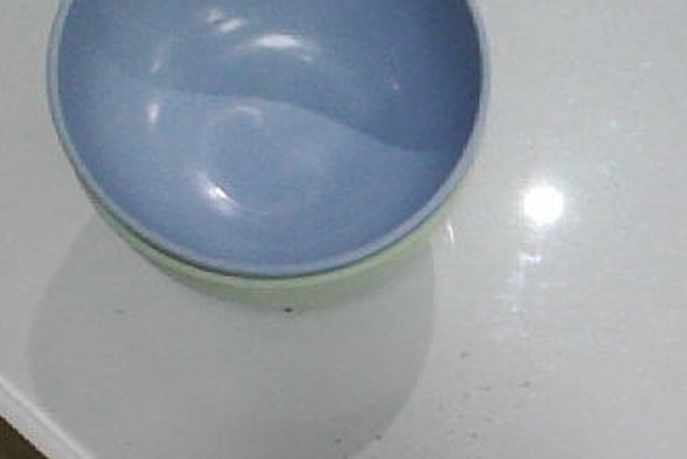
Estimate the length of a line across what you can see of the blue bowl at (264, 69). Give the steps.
Physical span: about 13.5 cm
Edges: (48, 78), (484, 78)
Span in pixels = 484 - 48 = 436 px
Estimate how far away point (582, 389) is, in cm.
35.0
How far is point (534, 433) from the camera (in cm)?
34.4
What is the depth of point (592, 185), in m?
0.384
